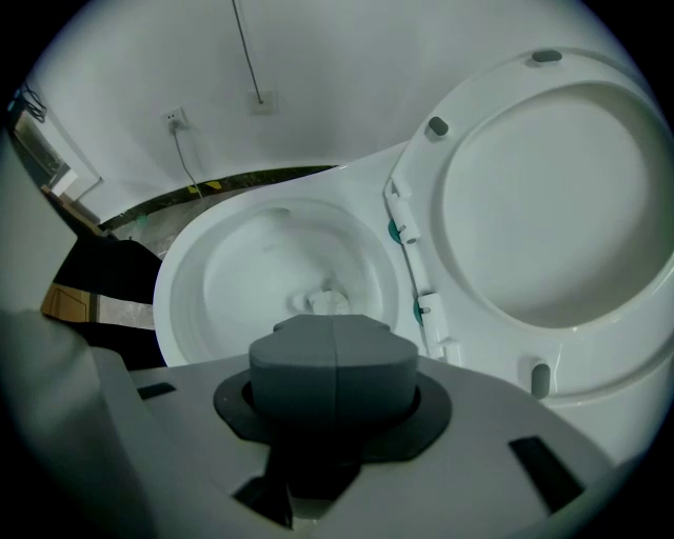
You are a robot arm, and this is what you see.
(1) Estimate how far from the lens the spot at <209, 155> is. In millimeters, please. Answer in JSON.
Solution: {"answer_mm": 479}
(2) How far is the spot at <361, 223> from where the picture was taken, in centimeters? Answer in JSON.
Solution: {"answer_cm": 27.6}
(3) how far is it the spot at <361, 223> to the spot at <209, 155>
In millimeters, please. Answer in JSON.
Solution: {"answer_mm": 735}
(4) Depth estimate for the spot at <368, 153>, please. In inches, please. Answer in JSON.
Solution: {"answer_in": 28.5}
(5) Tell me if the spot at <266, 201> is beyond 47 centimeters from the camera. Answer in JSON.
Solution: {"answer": false}
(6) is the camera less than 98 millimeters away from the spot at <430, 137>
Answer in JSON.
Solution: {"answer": false}
